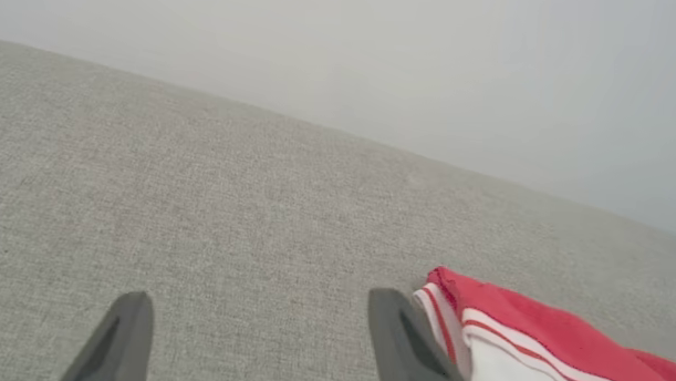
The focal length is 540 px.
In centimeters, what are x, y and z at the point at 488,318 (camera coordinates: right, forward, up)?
(6.0, 22.4, -5.1)

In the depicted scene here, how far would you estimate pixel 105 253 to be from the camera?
21.9cm

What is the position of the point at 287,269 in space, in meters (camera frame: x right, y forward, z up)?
(-0.023, 0.247, -0.036)

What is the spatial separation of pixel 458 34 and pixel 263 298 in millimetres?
438

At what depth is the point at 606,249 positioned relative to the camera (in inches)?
14.02

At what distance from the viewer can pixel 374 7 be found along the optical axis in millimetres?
559

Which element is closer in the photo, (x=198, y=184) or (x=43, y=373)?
(x=43, y=373)

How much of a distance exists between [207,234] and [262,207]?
0.129 feet

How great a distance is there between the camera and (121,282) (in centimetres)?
20.9

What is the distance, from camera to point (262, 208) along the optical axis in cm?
28.0

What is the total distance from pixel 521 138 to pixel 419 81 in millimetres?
144

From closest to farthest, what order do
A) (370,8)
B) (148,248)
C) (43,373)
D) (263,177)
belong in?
(43,373)
(148,248)
(263,177)
(370,8)

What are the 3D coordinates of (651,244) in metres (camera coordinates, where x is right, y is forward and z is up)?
(0.206, 0.383, -0.036)

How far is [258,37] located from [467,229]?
0.34 m

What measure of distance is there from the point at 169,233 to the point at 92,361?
16.0 centimetres

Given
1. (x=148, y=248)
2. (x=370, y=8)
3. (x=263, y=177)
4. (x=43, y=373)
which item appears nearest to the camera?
(x=43, y=373)

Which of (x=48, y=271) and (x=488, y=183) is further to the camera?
(x=488, y=183)

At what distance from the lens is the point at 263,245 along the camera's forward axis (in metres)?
0.26

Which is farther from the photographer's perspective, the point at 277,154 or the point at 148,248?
the point at 277,154

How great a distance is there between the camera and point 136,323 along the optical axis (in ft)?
0.30

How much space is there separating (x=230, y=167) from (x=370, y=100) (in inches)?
13.01

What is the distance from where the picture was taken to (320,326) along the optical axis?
0.738 feet

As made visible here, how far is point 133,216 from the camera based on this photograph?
24.3 cm
